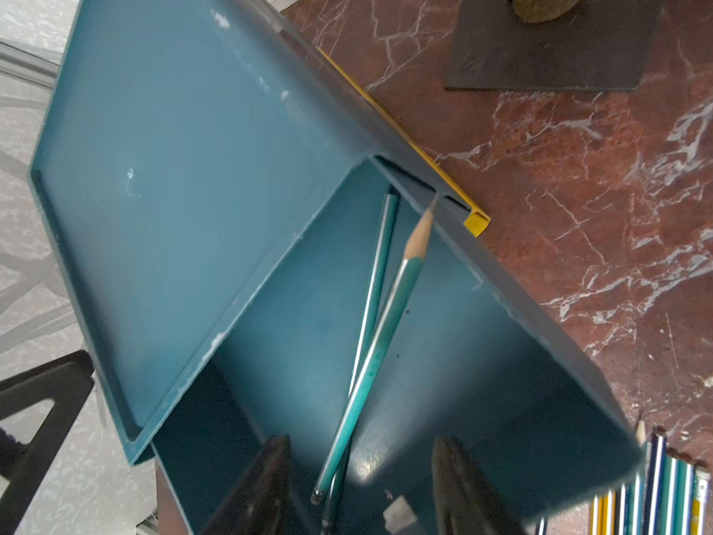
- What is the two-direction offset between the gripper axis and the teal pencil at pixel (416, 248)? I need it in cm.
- 1.5 centimeters right, then 4.7 centimeters up.
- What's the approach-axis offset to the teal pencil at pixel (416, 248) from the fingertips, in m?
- About 0.027 meters.
